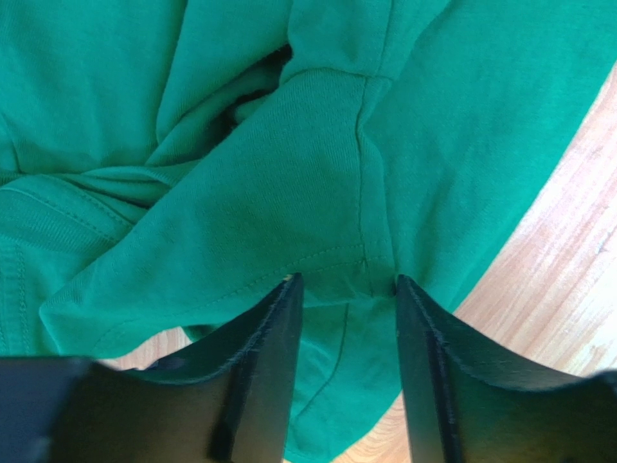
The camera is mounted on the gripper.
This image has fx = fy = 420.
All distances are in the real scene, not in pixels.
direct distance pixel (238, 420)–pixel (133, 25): 0.135 m
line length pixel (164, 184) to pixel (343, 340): 0.089 m
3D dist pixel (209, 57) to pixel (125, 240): 0.070 m
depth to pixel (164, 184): 0.161 m
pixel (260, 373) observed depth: 0.080 m
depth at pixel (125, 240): 0.155 m
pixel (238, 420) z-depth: 0.065 m
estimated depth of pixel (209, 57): 0.140 m
